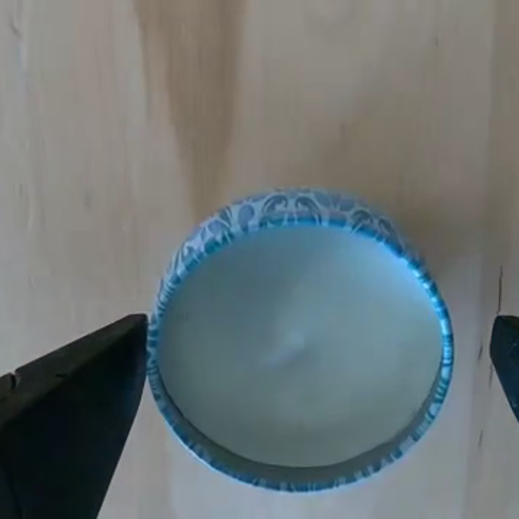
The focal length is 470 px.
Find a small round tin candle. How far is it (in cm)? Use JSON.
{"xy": [299, 335], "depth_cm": 9.6}
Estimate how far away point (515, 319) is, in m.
0.10
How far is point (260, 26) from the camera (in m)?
0.11
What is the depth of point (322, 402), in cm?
9.8
